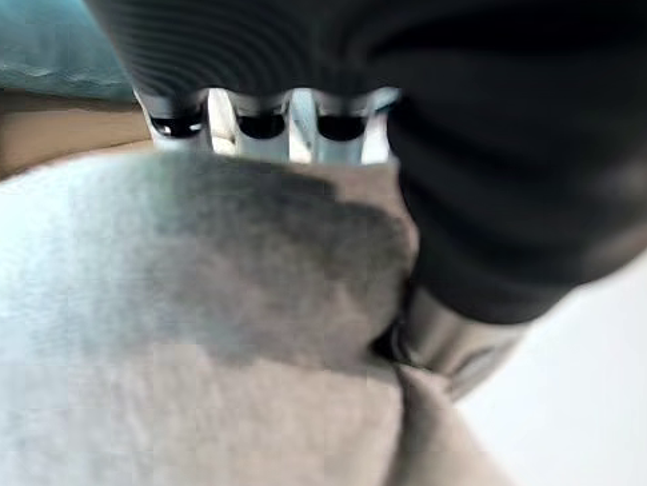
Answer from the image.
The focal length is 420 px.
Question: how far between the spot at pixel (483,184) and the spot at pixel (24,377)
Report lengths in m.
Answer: 0.098 m.

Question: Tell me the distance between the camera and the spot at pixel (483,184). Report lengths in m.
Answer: 0.062 m.

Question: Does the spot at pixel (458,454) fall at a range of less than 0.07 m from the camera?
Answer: No.

